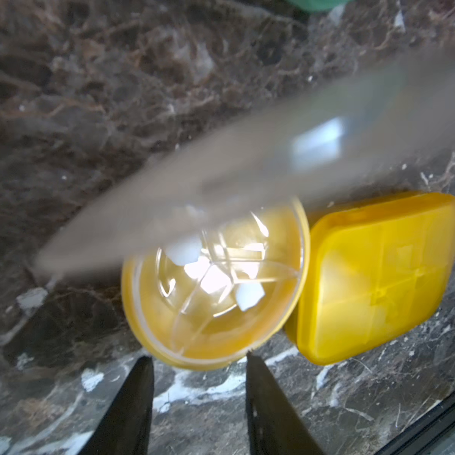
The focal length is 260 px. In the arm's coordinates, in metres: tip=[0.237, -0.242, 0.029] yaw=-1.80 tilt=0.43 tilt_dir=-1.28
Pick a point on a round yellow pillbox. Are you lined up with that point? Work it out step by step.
Round yellow pillbox: at (212, 308)
Where the gripper would land: (182, 338)
Offset right in the picture ≈ 0.009 m
Offset up in the picture ≈ 0.019 m
Picture right, in the arm's axes = (cos(yaw), sin(yaw)) = (cos(-1.80), sin(-1.80)) = (-0.227, -0.974)
Picture up, in the arm's axes = (-sin(yaw), cos(yaw)) = (0.974, -0.227)
Move = offset right * picture right + offset up * picture up = 0.009 * (-0.227, -0.974) + 0.019 * (0.974, -0.227) = (0.016, -0.013) m
Target = tip + move = (0.237, -0.242) + (0.016, -0.013) = (0.253, -0.255) m
Distance to move = sqrt(0.016^2 + (-0.013)^2) = 0.021 m
Lined up (within 0.02 m)? 0.021 >= 0.02, so no
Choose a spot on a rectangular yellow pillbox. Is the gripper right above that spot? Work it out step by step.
Rectangular yellow pillbox: at (377, 275)
Where the gripper would land: (182, 338)
Offset right in the picture ≈ 0.086 m
Offset up in the picture ≈ 0.023 m
Picture right, in the arm's axes = (cos(yaw), sin(yaw)) = (cos(-1.80), sin(-1.80)) = (-0.227, -0.974)
Picture up, in the arm's axes = (-sin(yaw), cos(yaw)) = (0.974, -0.227)
Move = offset right * picture right + offset up * picture up = 0.086 * (-0.227, -0.974) + 0.023 * (0.974, -0.227) = (0.003, -0.089) m
Target = tip + move = (0.237, -0.242) + (0.003, -0.089) = (0.240, -0.331) m
Distance to move = sqrt(0.003^2 + (-0.089)^2) = 0.089 m
Lined up (within 0.02 m)? 0.089 >= 0.02, so no
